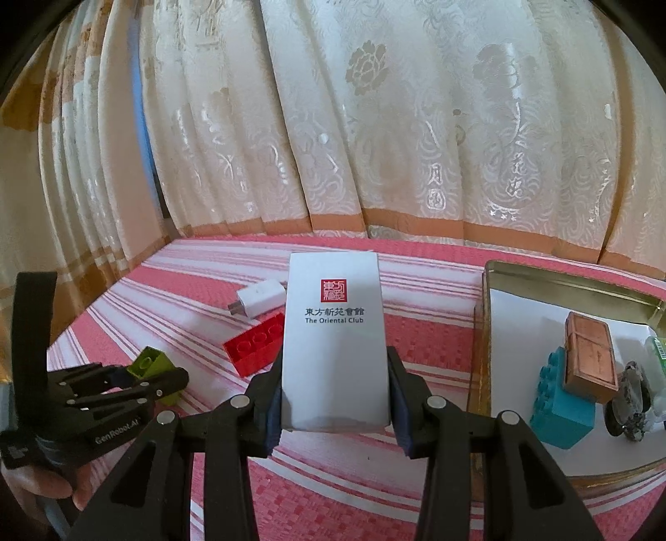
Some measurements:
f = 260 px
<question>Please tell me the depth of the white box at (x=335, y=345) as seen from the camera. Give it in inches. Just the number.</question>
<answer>3.8</answer>
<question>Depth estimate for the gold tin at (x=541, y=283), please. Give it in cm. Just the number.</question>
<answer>19.5</answer>
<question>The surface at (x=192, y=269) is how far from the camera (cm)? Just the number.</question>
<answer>38.6</answer>
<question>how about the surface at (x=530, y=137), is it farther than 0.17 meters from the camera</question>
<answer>Yes.</answer>
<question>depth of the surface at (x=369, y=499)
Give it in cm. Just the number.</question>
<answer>10.9</answer>
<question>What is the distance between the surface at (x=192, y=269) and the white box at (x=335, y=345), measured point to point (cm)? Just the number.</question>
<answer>38.3</answer>
